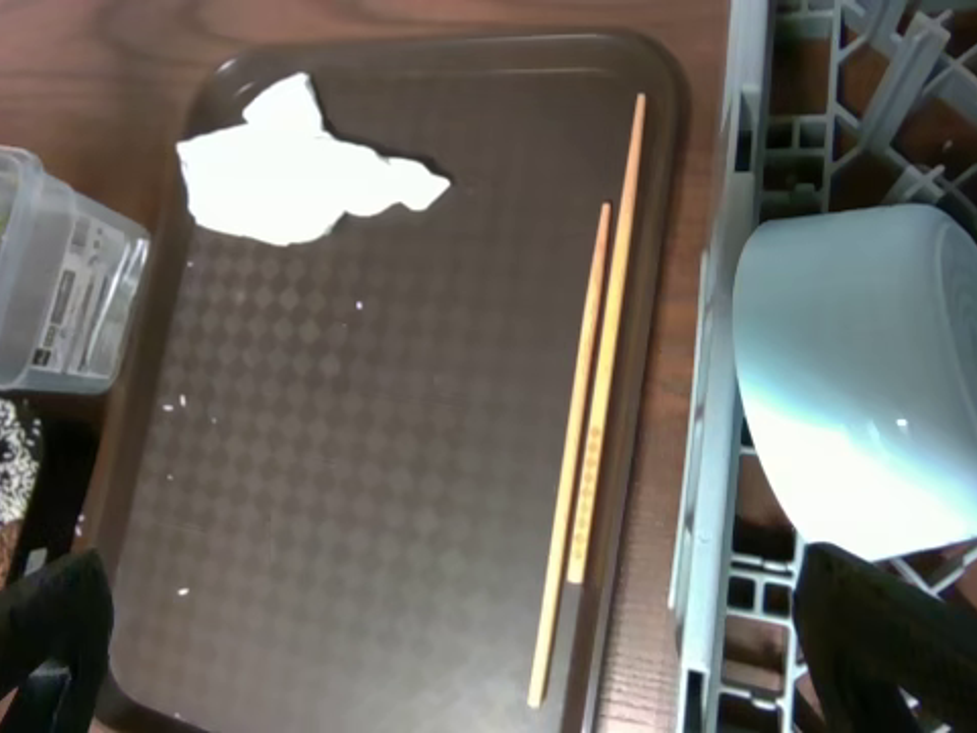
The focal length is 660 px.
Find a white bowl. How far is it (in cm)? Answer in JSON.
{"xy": [876, 343], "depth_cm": 17.4}
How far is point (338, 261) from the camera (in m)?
0.378
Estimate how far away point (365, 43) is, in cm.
39.6
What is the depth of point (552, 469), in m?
0.318
